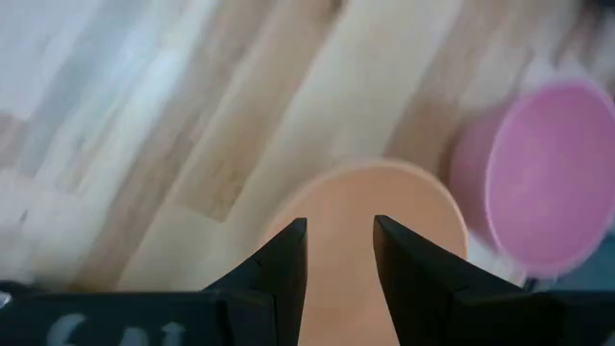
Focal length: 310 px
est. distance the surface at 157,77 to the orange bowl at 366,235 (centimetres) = 20.0
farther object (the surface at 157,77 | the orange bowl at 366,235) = orange bowl at 366,235
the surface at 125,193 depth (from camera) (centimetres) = 20.4
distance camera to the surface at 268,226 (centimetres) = 23.5
